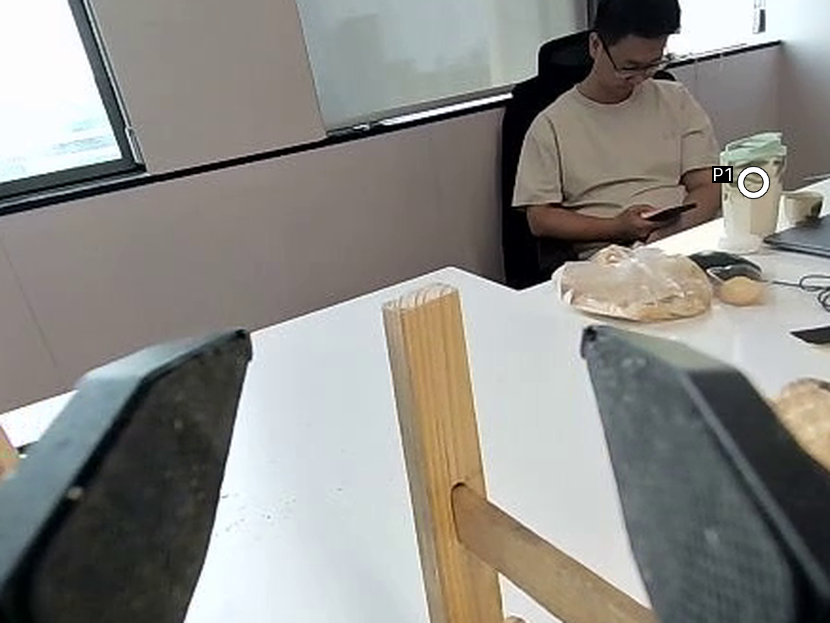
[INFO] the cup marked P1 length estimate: 14.6 cm
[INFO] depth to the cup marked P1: 83.6 cm
